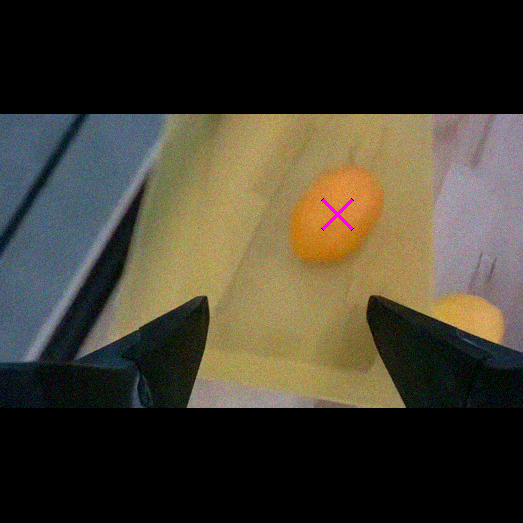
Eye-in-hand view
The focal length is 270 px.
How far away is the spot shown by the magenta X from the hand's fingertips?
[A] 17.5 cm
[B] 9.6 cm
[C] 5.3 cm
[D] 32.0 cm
B
